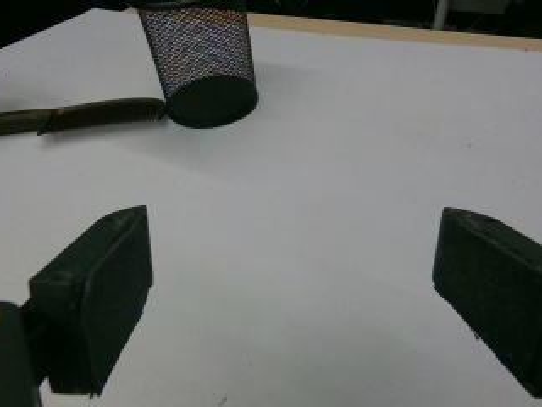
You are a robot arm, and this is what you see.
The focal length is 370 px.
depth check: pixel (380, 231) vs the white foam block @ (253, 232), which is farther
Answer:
Not in frame
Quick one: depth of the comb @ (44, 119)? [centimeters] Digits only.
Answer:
32.2
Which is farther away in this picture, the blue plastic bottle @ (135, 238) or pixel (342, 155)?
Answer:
Not found
